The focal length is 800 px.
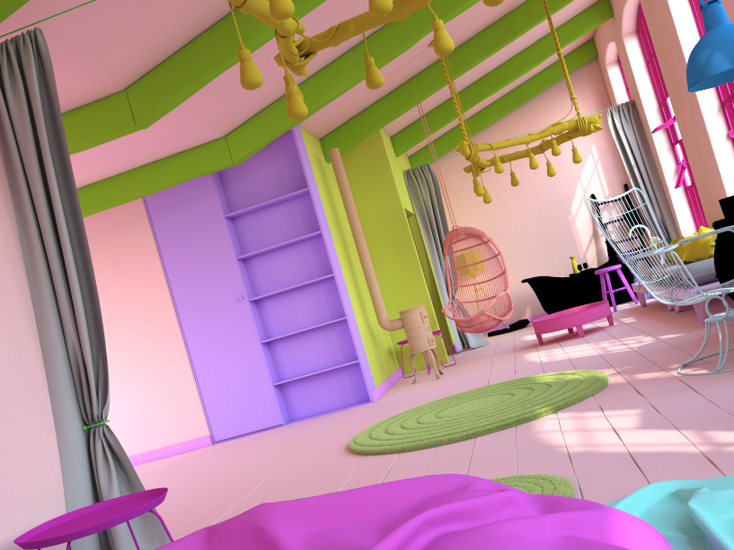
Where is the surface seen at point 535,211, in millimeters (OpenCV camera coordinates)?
(2765, -1048, 13284)

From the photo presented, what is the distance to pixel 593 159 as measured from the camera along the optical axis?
1312 cm

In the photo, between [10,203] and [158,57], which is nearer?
[10,203]

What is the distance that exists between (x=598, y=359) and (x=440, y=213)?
534 cm

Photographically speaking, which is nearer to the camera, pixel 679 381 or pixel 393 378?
pixel 679 381

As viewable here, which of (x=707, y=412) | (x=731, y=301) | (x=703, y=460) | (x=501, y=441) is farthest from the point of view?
(x=731, y=301)

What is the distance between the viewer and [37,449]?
11.7 feet

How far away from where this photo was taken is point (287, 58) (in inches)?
173

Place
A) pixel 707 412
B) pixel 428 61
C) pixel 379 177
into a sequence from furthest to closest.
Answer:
1. pixel 379 177
2. pixel 428 61
3. pixel 707 412

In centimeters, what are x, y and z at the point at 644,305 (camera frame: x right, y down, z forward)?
(354, 39, 1031)

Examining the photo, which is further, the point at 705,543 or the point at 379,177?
the point at 379,177

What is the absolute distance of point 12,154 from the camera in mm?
3931

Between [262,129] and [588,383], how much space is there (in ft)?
13.1

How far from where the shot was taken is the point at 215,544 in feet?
6.71

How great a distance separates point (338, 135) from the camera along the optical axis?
9552mm

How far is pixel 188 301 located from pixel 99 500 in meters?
4.84

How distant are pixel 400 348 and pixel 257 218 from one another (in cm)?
284

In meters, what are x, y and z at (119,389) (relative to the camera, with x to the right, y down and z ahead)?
(-2.75, 1.28, 8.75)

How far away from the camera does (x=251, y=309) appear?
27.8 ft

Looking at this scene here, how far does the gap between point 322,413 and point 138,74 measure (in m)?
4.27

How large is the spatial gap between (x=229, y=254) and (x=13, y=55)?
4608 mm

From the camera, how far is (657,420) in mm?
3984

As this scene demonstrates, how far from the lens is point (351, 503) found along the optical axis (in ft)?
6.77
